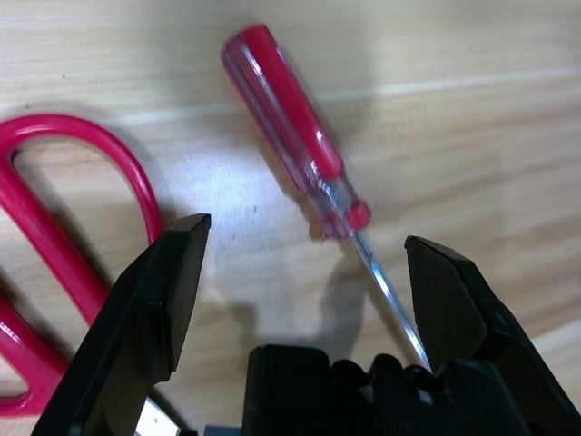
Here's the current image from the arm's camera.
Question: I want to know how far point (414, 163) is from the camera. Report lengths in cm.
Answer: 16.0

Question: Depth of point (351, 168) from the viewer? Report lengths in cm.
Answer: 15.3

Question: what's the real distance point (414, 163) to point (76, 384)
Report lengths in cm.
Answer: 14.7

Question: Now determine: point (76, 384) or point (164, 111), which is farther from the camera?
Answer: point (164, 111)

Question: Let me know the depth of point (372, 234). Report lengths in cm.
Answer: 15.3

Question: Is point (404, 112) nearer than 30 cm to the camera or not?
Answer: yes

